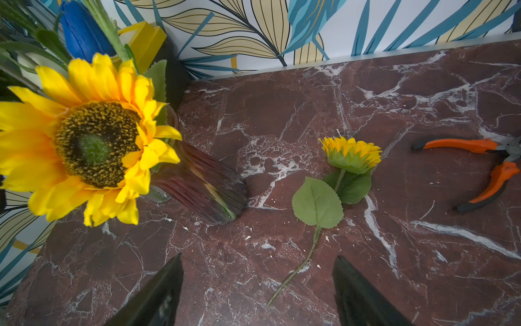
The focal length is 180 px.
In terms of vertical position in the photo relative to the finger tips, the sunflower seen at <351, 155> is further up.
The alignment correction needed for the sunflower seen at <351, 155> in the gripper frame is 14.3 centimetres right and 2.9 centimetres down.
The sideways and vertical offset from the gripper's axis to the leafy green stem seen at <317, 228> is 9.4 centimetres right and 12.7 centimetres down.
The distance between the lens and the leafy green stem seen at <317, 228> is 28.5 centimetres.
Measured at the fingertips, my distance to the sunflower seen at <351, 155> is 23.9 centimetres.
